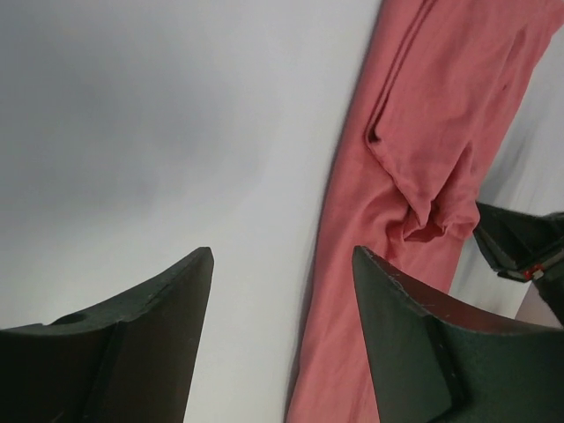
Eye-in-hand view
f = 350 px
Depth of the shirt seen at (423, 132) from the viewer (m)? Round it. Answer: The shirt seen at (423, 132) appears at a camera distance of 0.28 metres.
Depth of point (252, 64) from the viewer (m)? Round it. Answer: Point (252, 64) appears at a camera distance of 0.17 metres.
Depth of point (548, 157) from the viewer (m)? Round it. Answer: Point (548, 157) appears at a camera distance of 0.53 metres.
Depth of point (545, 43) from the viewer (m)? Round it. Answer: Point (545, 43) appears at a camera distance of 0.37 metres.
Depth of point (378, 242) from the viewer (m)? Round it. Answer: Point (378, 242) appears at a camera distance of 0.28 metres.
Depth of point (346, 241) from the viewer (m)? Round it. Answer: Point (346, 241) appears at a camera distance of 0.25 metres.
